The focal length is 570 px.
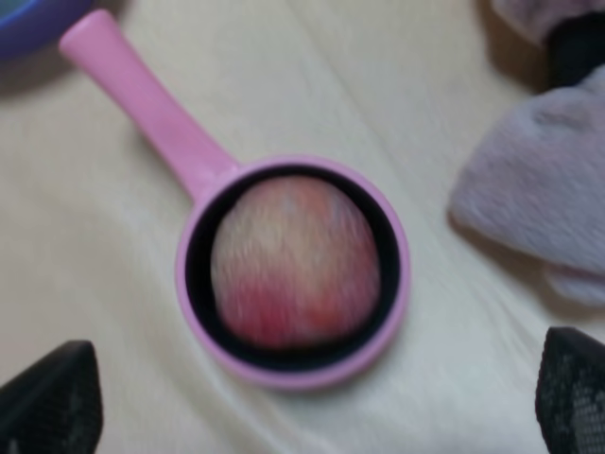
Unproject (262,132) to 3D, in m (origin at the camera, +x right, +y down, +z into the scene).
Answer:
(-0.019, -0.044, 0.265)

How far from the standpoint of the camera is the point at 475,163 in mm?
248

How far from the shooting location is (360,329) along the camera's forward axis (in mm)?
214

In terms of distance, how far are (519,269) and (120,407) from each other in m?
0.194

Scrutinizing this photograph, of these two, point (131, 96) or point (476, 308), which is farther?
point (476, 308)

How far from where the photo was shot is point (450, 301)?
270mm

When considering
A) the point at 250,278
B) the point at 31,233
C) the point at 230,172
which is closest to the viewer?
the point at 250,278

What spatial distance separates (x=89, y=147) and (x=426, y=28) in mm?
163

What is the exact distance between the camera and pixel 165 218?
26.3 centimetres

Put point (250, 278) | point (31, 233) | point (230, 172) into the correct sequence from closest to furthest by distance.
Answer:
point (250, 278) → point (230, 172) → point (31, 233)

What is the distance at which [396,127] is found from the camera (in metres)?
0.267

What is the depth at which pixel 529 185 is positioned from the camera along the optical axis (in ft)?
0.735

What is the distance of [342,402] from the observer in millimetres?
267

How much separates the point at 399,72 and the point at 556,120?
7.6 cm

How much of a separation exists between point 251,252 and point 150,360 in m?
0.093

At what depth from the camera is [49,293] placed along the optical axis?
0.262 metres

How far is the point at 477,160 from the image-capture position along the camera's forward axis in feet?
0.807

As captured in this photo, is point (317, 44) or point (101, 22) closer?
point (101, 22)

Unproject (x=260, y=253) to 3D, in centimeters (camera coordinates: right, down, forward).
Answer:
(-1.6, 0.9, 20.6)

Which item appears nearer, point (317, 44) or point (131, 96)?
point (131, 96)

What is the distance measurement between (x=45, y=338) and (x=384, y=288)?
6.08 inches

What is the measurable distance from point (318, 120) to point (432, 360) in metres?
0.123

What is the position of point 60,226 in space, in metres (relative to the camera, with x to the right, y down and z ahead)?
(-0.110, 0.000, 0.262)
